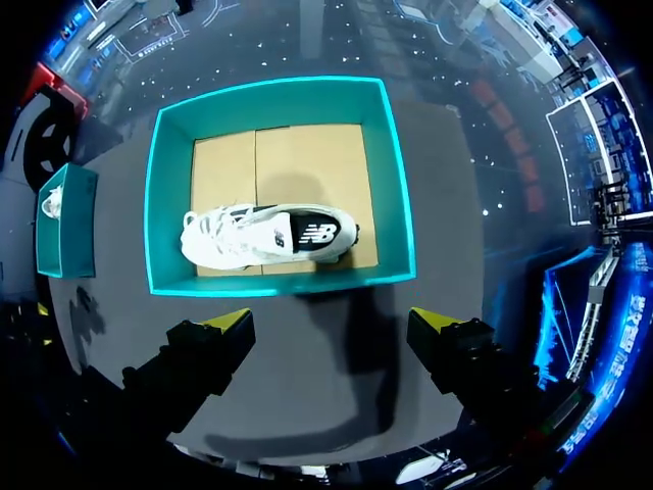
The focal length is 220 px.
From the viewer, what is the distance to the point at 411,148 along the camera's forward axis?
16.37 inches

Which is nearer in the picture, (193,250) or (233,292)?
(233,292)

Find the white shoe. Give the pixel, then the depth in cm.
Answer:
[267, 234], 27.8 cm

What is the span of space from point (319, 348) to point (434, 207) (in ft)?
1.201

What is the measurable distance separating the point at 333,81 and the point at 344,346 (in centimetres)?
46.2

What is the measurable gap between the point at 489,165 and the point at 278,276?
0.574 m

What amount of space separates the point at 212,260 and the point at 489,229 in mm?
591

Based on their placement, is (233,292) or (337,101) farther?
(337,101)

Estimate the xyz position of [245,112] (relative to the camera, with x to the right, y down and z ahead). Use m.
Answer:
(-0.150, -0.214, 0.312)

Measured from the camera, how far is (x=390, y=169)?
0.291 metres

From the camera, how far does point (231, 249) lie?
0.288m

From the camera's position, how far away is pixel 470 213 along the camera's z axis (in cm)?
42.5

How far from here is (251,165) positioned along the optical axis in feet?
1.231

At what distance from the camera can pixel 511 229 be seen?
0.441m

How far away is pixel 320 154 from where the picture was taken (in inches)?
15.32

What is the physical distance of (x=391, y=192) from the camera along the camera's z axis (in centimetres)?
29.8

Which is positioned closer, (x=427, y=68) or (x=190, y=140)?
(x=190, y=140)

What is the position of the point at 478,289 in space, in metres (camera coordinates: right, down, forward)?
(0.349, 0.128, 0.419)
